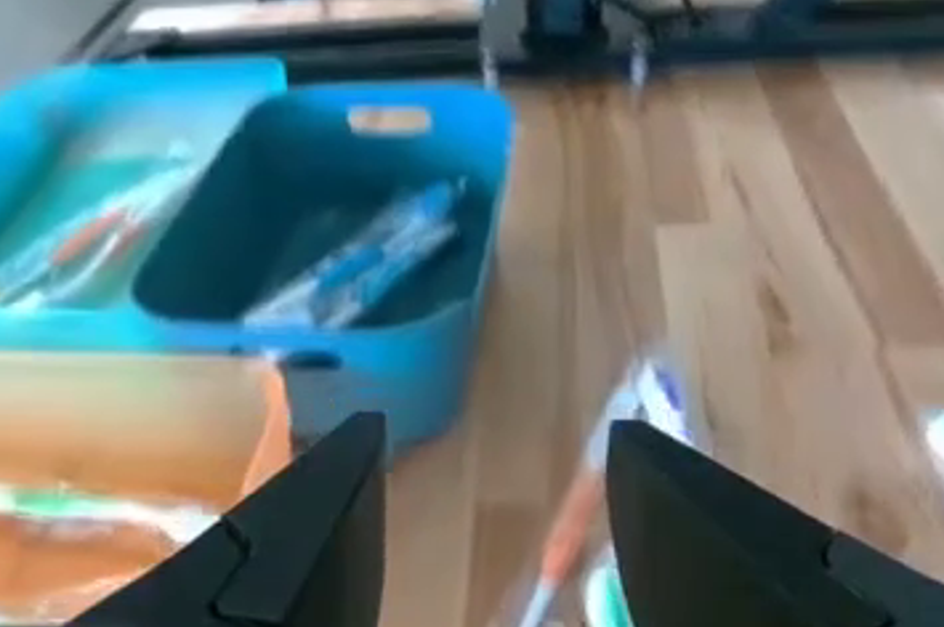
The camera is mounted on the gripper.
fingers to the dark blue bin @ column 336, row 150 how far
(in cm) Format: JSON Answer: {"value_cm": 40.8}
